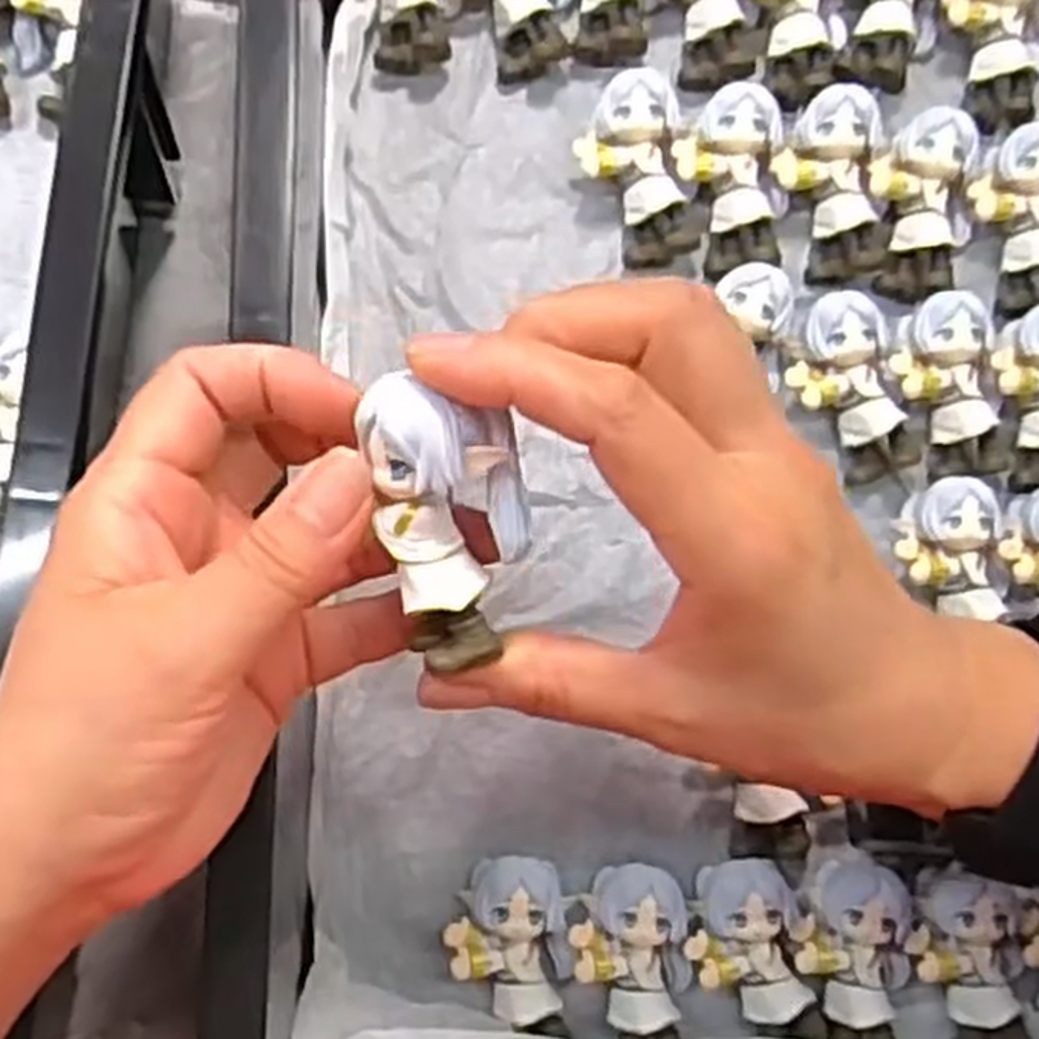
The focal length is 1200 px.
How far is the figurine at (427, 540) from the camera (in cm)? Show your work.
Edge pixels: (405, 371), (464, 671)
True size: about 6.7 cm
Size in pixels = sqrt((464 - 405)^2 + (671 - 371)^2) = 306 px
Depth = focal length * true size / size in pixels = 1200 * 6.7 / 306 = 26.3 cm
